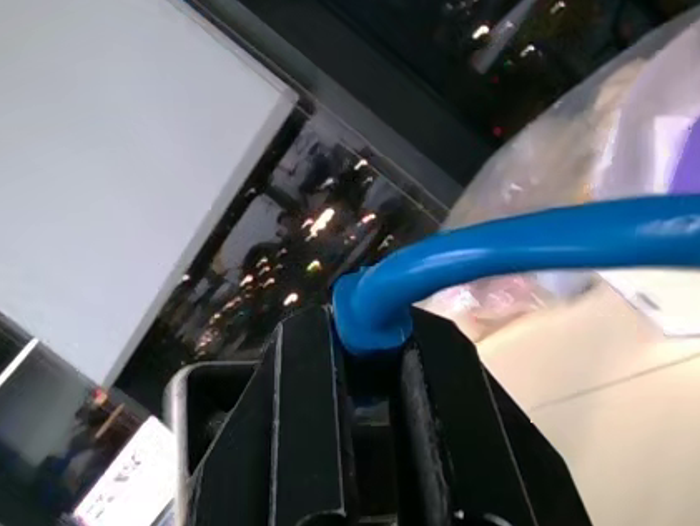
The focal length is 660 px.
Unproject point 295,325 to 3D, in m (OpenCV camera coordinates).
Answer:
(-0.007, 0.008, 0.079)

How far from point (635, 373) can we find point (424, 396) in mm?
357

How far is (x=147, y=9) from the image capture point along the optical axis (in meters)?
1.038

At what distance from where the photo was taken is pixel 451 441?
64mm

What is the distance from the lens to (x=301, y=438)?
0.064 metres

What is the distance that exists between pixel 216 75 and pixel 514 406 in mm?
1081

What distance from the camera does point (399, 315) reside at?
0.075 meters

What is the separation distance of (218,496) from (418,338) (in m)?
0.029

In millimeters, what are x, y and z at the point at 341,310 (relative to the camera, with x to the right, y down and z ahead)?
(-1, 6, 78)

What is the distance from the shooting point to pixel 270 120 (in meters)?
1.095

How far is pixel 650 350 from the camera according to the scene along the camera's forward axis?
387 millimetres

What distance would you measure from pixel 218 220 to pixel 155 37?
339mm

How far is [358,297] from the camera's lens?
7.5cm

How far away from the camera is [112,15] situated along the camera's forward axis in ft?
3.463

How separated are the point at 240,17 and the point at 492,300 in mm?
715

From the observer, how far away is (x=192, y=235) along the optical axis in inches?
49.31

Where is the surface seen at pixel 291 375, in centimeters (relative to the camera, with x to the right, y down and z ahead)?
(-0.6, 1.2, 7.1)
